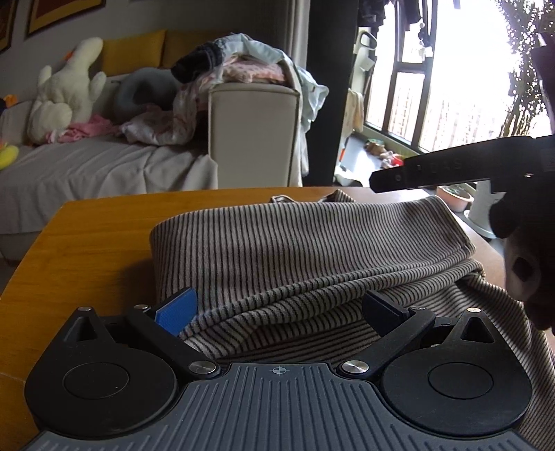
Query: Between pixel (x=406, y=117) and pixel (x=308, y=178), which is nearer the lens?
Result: pixel (x=308, y=178)
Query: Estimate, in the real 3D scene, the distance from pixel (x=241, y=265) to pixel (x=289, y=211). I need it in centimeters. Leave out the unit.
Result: 5.4
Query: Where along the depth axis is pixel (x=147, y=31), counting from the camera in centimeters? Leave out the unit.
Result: 100.2
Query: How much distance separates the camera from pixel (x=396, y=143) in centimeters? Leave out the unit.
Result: 281.2
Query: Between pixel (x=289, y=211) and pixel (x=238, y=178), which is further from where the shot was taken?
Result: pixel (x=238, y=178)
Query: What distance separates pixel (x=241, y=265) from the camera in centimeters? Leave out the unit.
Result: 15.6
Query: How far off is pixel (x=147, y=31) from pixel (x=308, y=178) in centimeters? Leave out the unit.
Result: 128.0
